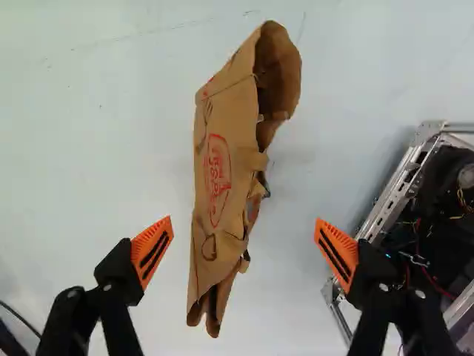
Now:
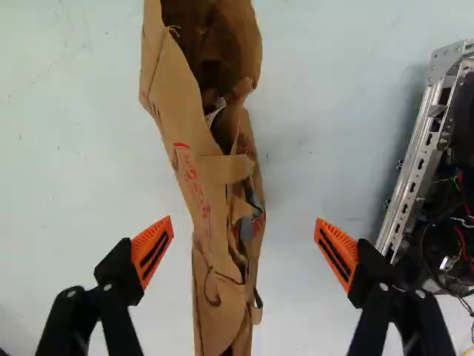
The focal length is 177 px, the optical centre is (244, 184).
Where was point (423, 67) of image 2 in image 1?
[411, 130]
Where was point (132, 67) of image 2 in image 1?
[187, 62]
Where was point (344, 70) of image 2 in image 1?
[351, 116]
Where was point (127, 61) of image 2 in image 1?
[184, 56]
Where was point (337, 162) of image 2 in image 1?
[327, 186]
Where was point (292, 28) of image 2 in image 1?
[320, 72]
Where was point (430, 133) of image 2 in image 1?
[403, 183]
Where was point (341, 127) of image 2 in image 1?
[337, 159]
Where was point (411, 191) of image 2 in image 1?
[378, 224]
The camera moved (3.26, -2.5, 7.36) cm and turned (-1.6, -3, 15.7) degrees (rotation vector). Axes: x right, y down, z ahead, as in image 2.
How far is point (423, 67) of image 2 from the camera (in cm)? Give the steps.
Match in image 1: (411, 130)
Lens distortion: too large to triangulate
Depth: about 36.7 cm
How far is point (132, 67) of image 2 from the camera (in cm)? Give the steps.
Match in image 1: (187, 62)
Lens distortion: small
With the camera's turn undone = (187, 62) rotated by (1.6, 3, -15.7) degrees = (165, 76)
Disparity in x = 165 - 132 = 33 px
Pixels from centre = 165 - 244 = -79 px
Depth = (focal length * move right - pixels from centre * move ahead) / disparity = (177 * 3.26 - (-79) * 7.36) / 33 = (577.02 - (-581.44)) / 33 = 1158.46 / 33 = 35.1 cm
